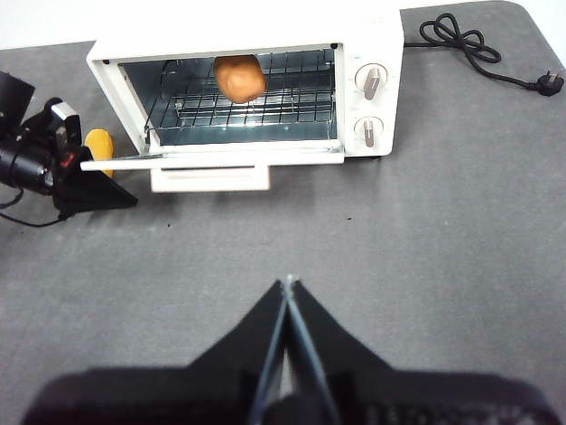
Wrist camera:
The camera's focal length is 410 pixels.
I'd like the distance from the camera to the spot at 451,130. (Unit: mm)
about 611 millimetres
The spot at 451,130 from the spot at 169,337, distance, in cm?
about 48.8 centimetres
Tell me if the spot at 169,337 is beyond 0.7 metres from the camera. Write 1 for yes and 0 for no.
0
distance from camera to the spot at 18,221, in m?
about 0.595 metres
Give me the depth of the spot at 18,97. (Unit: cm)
about 44.0 centimetres
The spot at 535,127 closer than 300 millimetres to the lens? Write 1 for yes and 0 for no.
0
